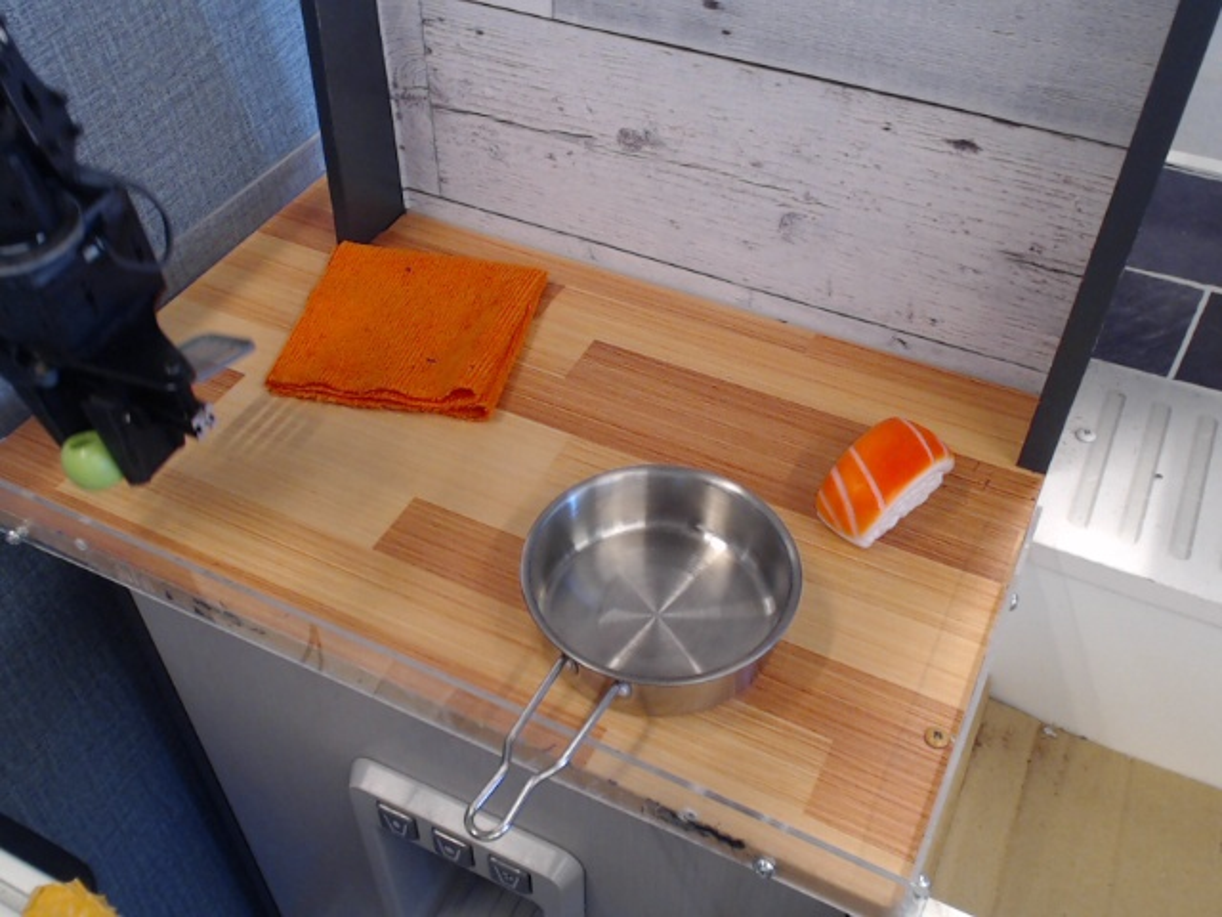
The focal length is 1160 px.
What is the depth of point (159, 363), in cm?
38.5
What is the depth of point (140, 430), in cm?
40.5
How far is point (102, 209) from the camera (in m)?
0.370
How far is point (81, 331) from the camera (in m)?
0.381
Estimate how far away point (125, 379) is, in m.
0.382
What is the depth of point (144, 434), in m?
0.408
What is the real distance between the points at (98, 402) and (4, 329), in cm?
4.0
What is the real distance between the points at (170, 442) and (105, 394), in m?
0.045
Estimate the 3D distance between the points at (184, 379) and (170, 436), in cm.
6.4
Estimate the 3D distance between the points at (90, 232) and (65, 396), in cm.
8.1
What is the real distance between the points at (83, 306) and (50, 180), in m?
0.044
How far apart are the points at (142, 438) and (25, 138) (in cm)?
11.6
